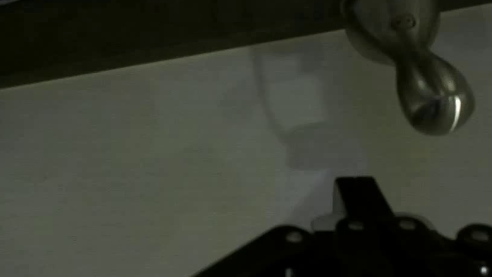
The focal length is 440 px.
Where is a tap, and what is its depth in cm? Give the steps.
Position in the image: (389, 3)
Endpoints: (358, 51), (438, 23)
Size in pixels = √((438 − 358)² + (51 − 23)²) = 85 px
Real size ≈ 4.1 cm
Distance from the camera = focal length × real size / size in pixels = 440 × 4.1 / 85 = 21.2 cm
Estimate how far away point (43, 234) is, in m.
0.371
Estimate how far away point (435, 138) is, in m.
0.338
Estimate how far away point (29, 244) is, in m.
0.372
